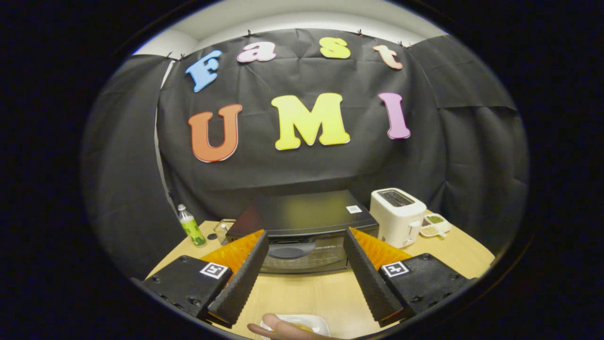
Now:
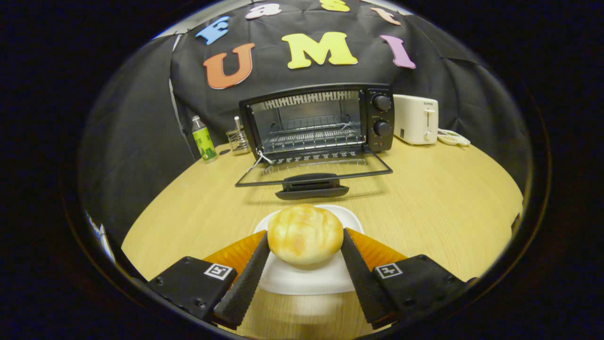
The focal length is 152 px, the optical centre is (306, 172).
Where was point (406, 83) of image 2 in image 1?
[397, 157]
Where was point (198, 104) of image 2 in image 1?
[184, 172]
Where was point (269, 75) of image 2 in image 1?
[256, 154]
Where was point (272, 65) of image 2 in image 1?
[258, 141]
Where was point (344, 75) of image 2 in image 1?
[334, 158]
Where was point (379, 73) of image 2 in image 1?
[370, 154]
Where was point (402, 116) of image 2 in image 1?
[388, 227]
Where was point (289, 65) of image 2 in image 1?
[277, 145]
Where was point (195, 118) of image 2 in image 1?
[180, 207]
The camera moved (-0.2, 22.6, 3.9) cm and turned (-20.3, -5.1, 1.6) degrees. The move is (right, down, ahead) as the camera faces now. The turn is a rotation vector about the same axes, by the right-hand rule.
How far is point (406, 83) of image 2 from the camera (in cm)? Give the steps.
Same point in image 1: (397, 157)
Lens distortion: too large to triangulate
Estimated depth: about 53.5 cm
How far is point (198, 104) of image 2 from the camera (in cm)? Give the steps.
Same point in image 1: (184, 172)
Lens distortion: too large to triangulate
Estimated depth: about 59.1 cm
